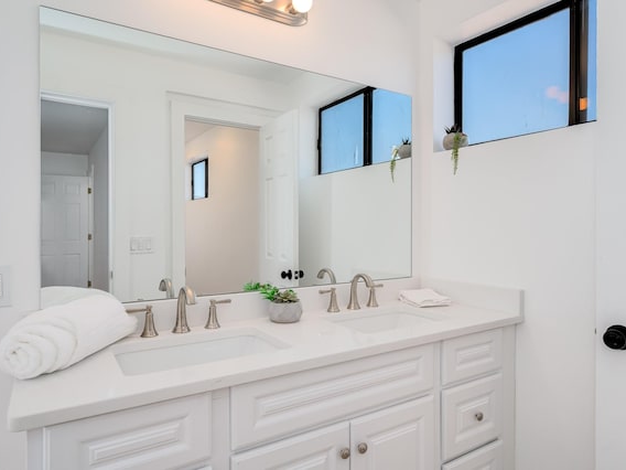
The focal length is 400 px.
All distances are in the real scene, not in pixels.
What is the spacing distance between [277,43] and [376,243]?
1.03m

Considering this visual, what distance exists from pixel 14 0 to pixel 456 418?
2.01 m

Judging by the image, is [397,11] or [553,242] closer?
[553,242]

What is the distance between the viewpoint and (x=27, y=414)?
793mm

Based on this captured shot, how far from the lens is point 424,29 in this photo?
2.08 m

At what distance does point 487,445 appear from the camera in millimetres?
1607

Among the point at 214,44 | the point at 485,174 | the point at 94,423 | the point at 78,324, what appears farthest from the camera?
the point at 485,174

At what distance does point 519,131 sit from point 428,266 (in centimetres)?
78

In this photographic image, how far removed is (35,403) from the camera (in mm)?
842

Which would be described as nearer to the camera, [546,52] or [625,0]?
[625,0]

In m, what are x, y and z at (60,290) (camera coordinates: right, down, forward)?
(-0.80, 0.18, 1.29)

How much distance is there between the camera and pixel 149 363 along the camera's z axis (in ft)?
4.25

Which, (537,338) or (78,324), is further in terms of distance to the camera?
(537,338)

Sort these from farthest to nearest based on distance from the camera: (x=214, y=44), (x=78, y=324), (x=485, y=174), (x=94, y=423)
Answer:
(x=485, y=174) > (x=214, y=44) > (x=78, y=324) > (x=94, y=423)

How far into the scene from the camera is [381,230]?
2.04 m

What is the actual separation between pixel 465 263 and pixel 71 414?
1.66 meters

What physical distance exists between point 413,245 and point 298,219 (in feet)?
2.25

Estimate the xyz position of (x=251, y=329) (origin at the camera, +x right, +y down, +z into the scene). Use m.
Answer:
(-0.22, 0.35, 1.47)

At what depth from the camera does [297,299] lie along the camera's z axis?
158 centimetres

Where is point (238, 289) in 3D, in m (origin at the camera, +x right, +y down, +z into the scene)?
(-0.30, 0.22, 1.62)

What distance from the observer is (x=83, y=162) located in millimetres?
1322

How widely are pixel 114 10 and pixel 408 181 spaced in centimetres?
146

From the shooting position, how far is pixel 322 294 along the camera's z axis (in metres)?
1.80
